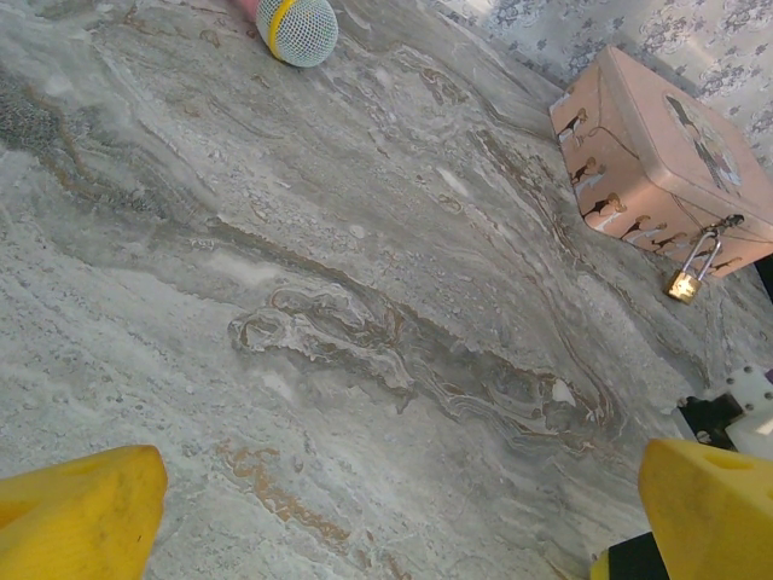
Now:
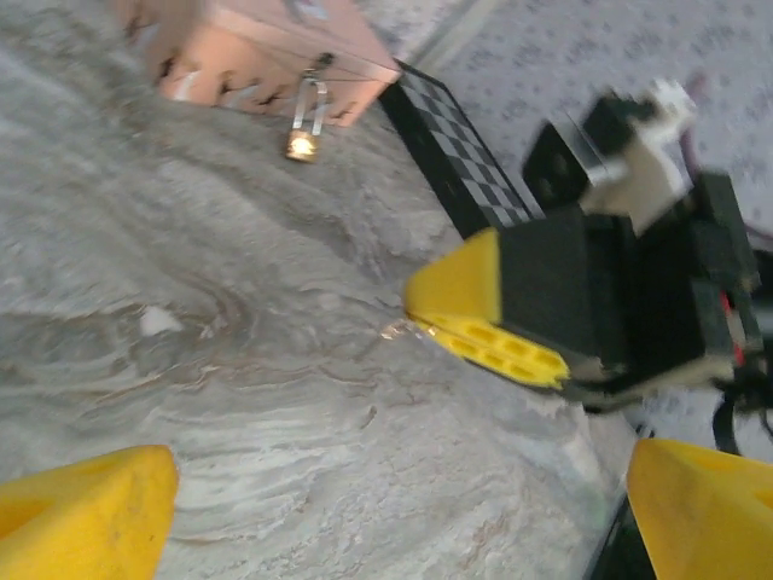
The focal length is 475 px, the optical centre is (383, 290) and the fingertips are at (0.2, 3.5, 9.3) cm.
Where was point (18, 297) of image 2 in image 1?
[494, 343]
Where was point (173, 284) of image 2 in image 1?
[574, 369]
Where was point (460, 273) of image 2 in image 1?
out of view
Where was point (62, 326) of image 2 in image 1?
[511, 372]
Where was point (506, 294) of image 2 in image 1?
out of view
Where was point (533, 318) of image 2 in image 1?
out of view
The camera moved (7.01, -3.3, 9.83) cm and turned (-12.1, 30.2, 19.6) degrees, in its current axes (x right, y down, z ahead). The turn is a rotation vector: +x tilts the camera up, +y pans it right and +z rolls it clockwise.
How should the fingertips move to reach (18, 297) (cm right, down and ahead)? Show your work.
Match in image 1: (494, 343)
Lens distortion: small
Without the rotation = (494, 343) rotated by (12.1, -30.2, -19.6) degrees = (235, 245)
Shift in x = 235 - 18 = 217 px
Pixels from centre = 235 - 383 = -148 px
Depth = (focal length * move right - pixels from centre * move ahead) / shift = (475 * 7.01 - (-148) * 9.83) / 217 = (3329.75 - (-1454.84)) / 217 = 4784.59 / 217 = 22.0 cm
Right of the camera: about -17.2 cm
Down from the camera: about 0.4 cm
From the fingertips = (right, down, depth) - fingertips = (-17.2, 0.4, 22.0) - (0.2, 3.5, 9.3) = (-17.4, -3.1, 12.7) cm
Would the fingertips close on that exact spot? no
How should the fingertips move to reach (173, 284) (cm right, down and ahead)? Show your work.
Match in image 1: (574, 369)
Lens distortion: small
Without the rotation = (574, 369) rotated by (12.1, -30.2, -19.6) degrees = (315, 244)
Shift in x = 315 - 173 = 142 px
Pixels from centre = 315 - 383 = -68 px
Depth = (focal length * move right - pixels from centre * move ahead) / shift = (475 * 7.01 - (-68) * 9.83) / 142 = (3329.75 - (-668.44)) / 142 = 3998.19 / 142 = 28.2 cm
Right of the camera = (x - centre x) * depth / focal length = (173 - 383) * 28.2 / 475 = -12.5 cm
Down from the camera = (y - centre y) * depth / focal length = (284 - 290) * 28.2 / 475 = -0.4 cm
From the fingertips = (right, down, depth) - fingertips = (-12.5, -0.4, 28.2) - (0.2, 3.5, 9.3) = (-12.7, -3.9, 18.9) cm
Would the fingertips close on that exact spot? no
